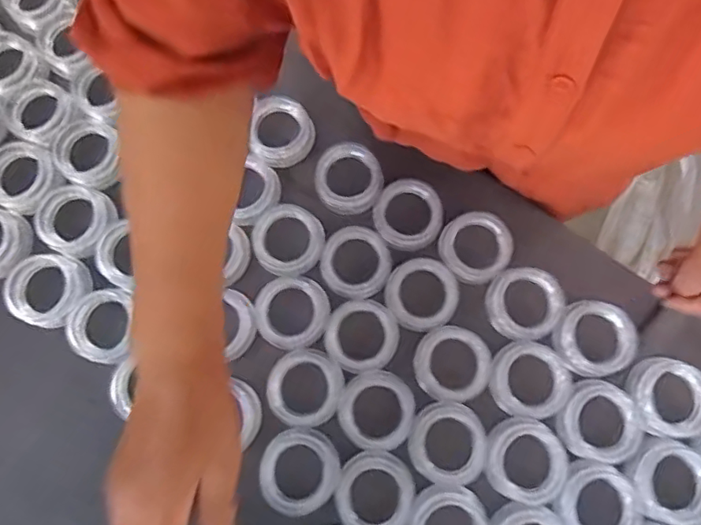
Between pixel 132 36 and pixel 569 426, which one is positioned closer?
pixel 132 36

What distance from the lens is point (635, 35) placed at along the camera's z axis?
0.227 meters

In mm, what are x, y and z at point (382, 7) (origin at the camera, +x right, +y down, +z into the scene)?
(15, -119, 249)

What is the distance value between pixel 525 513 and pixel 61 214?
1.675 ft

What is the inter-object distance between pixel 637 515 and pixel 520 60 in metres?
0.420

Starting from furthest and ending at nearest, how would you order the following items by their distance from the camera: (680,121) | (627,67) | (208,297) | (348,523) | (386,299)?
(386,299) > (348,523) > (208,297) > (680,121) > (627,67)

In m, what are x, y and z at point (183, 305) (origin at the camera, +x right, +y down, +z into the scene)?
(-0.096, 0.023, 0.333)

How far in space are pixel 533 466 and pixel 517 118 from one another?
1.118 feet

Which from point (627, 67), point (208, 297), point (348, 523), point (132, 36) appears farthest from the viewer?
point (348, 523)

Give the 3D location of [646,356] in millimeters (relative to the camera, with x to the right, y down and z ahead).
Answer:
(275, 85, 524)

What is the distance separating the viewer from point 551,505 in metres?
0.497

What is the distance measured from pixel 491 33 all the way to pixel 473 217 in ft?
0.984

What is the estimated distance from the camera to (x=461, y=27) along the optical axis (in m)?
0.251

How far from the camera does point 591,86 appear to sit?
0.847 ft

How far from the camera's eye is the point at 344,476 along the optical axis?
1.699 feet

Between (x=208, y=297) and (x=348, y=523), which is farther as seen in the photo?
(x=348, y=523)

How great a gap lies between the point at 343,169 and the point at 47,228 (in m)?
0.295

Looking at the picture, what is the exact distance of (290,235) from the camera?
562 millimetres

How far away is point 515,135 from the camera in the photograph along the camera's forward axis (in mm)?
316

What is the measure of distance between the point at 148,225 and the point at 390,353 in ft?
0.925

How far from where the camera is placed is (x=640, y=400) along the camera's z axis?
50.7cm

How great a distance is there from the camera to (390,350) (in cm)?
53.5

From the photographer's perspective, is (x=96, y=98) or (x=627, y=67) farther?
(x=96, y=98)
